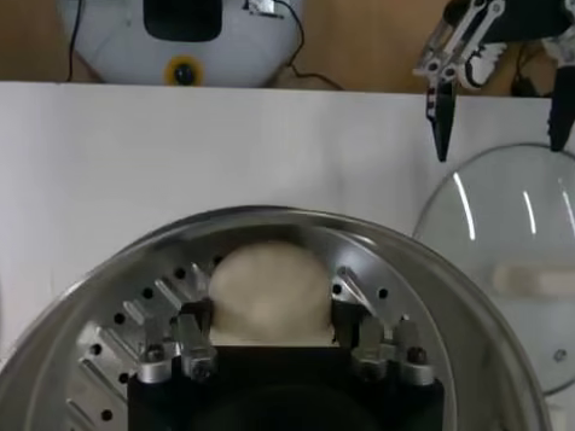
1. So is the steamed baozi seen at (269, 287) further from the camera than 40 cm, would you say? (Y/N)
N
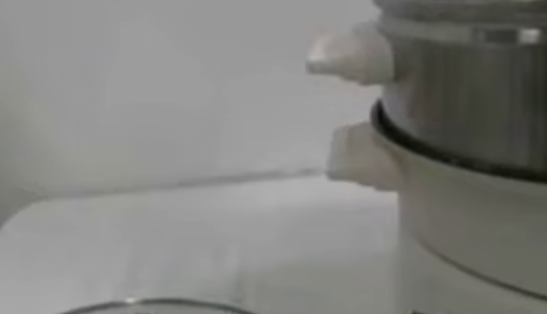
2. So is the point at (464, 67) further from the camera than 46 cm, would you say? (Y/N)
N
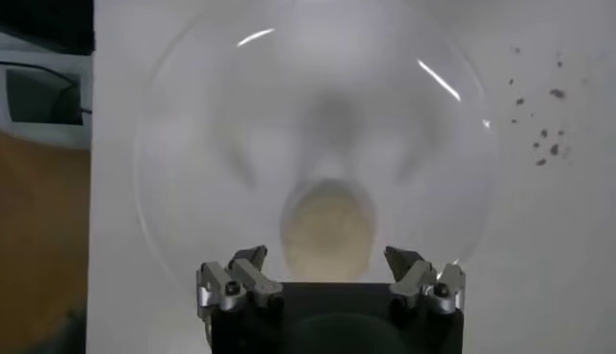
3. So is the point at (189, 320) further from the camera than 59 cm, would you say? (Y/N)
N
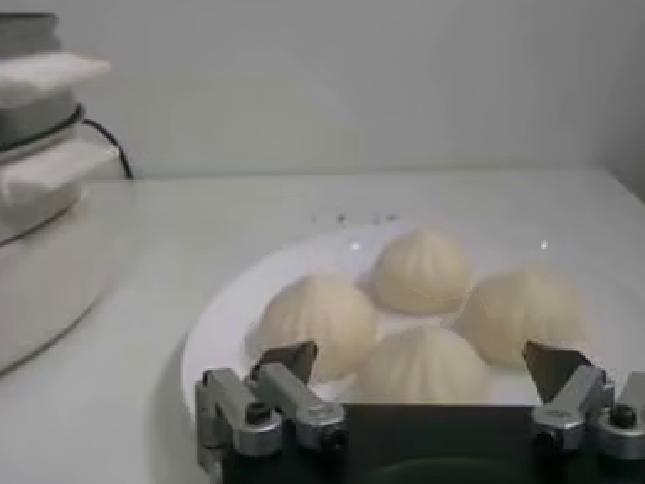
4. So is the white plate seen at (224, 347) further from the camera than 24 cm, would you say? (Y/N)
Y
